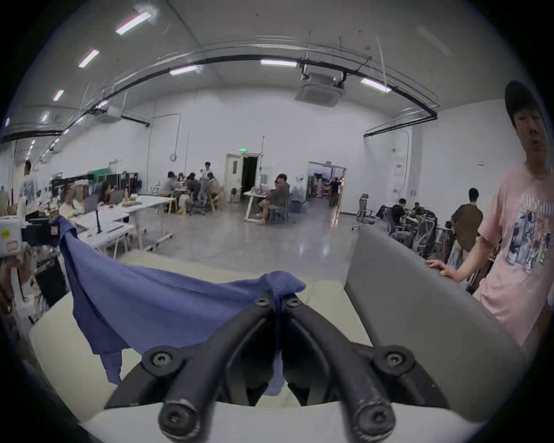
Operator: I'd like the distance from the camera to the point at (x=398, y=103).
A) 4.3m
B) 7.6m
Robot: A) 4.3m
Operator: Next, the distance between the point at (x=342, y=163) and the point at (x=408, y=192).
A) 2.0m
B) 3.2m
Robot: B) 3.2m
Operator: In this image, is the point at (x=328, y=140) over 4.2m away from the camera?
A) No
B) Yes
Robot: B) Yes
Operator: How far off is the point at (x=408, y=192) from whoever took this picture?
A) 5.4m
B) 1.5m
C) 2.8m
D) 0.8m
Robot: A) 5.4m
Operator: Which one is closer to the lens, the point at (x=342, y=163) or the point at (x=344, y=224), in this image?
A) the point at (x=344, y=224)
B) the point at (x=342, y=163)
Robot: A) the point at (x=344, y=224)
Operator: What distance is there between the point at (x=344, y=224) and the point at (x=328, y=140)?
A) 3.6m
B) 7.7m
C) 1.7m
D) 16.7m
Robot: A) 3.6m
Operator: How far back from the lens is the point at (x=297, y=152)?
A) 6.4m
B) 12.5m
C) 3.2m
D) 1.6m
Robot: A) 6.4m
